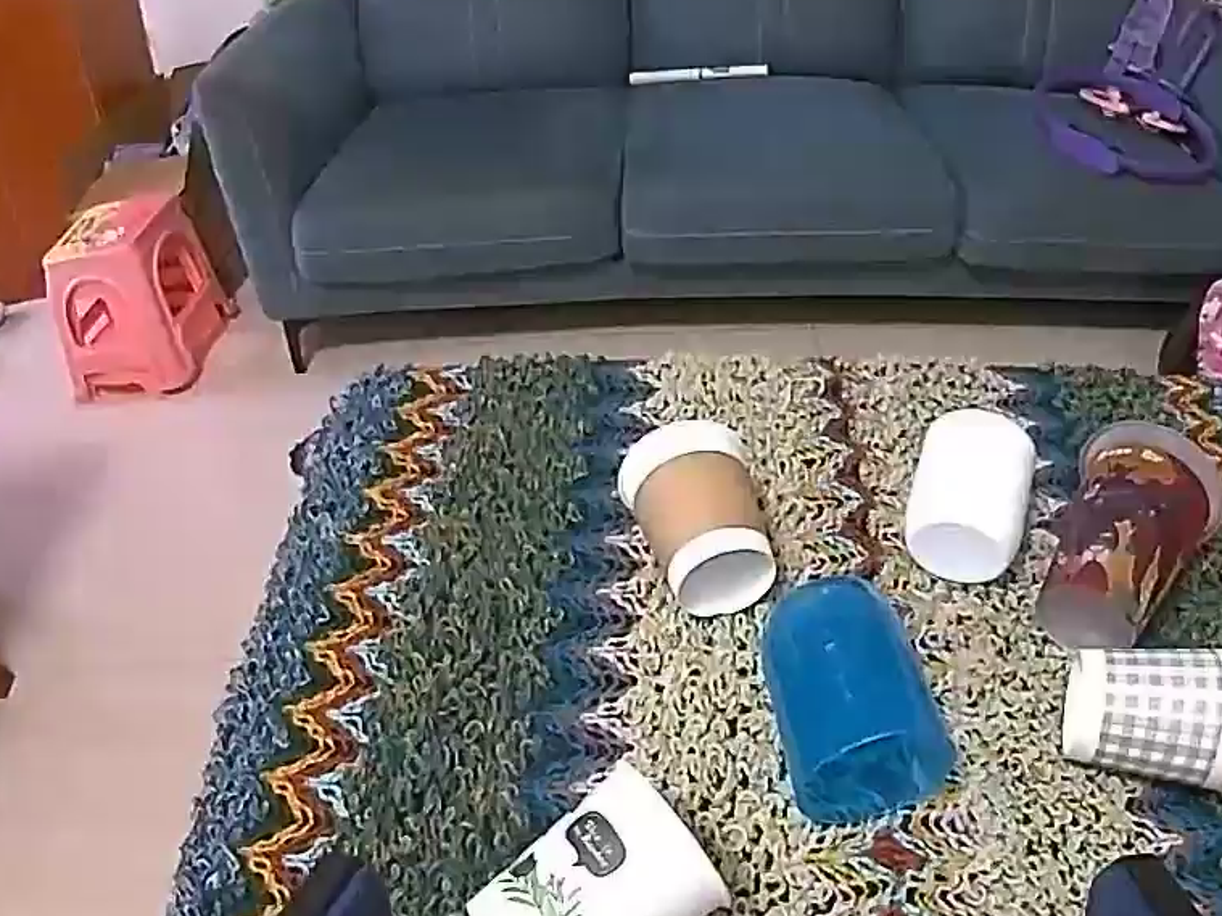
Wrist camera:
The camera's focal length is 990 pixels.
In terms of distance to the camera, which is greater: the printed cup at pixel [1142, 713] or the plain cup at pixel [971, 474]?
That would be the plain cup.
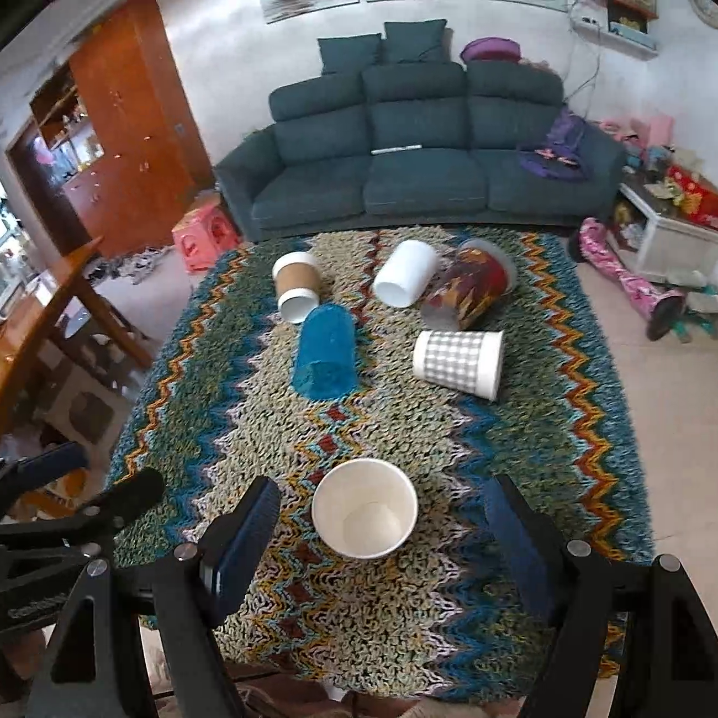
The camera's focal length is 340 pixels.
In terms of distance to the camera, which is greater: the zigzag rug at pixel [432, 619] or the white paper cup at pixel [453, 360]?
That would be the white paper cup.
